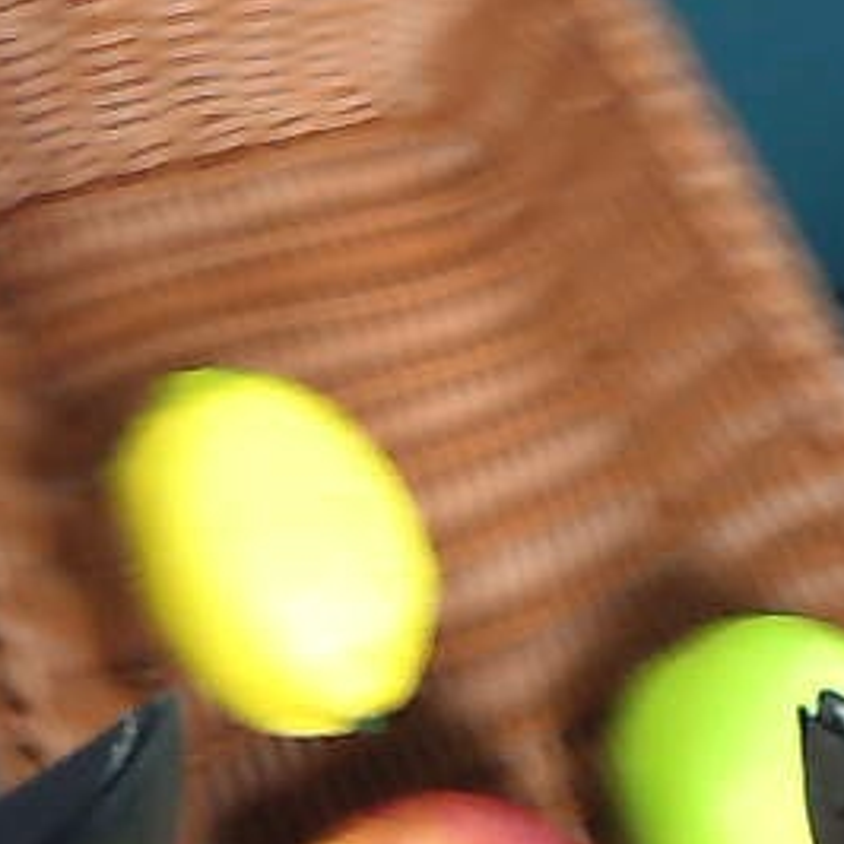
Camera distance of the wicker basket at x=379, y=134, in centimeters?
I'd estimate 37.6 centimeters.
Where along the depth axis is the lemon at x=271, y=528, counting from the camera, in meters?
Maybe 0.269 meters.
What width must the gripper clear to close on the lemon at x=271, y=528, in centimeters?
I'd put it at 5.5 centimeters.
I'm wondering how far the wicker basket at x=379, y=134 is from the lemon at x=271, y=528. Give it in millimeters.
Just about 145 millimeters.
